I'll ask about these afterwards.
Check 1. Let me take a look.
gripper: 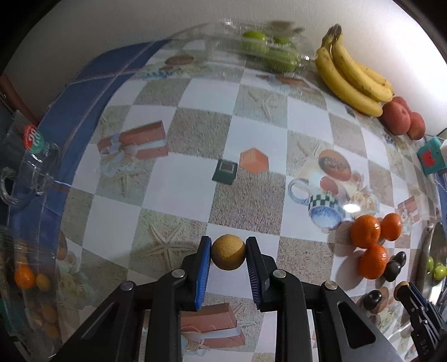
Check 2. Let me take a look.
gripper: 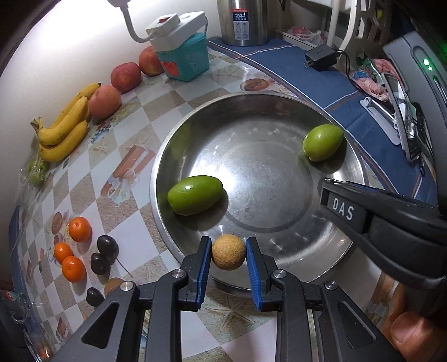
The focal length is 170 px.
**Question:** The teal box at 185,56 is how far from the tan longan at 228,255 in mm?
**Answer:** Around 305 millimetres, point to point.

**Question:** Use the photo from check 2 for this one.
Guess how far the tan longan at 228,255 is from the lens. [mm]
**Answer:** Around 98 millimetres.

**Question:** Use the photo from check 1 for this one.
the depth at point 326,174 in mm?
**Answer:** Approximately 171 millimetres.

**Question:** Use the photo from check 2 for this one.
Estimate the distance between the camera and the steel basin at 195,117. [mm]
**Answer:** 191 millimetres, roughly.

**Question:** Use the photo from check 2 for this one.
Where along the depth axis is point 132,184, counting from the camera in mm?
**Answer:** 204 millimetres, roughly.

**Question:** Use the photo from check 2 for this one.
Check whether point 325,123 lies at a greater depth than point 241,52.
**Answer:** No.

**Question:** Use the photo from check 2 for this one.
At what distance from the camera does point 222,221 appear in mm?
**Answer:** 177 millimetres, roughly.

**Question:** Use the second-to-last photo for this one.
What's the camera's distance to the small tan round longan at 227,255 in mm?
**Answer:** I'd estimate 99 millimetres.

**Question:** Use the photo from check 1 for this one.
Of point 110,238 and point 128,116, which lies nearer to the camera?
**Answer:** The nearer one is point 110,238.

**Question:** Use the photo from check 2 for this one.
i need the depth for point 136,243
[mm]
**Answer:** It's roughly 178 millimetres from the lens.

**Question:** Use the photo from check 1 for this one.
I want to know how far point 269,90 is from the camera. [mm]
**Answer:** Looks like 200 millimetres.

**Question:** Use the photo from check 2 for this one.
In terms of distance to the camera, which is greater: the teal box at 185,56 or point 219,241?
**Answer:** That's the teal box at 185,56.

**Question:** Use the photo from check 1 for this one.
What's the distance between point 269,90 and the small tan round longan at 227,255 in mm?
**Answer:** Estimated: 216 millimetres.

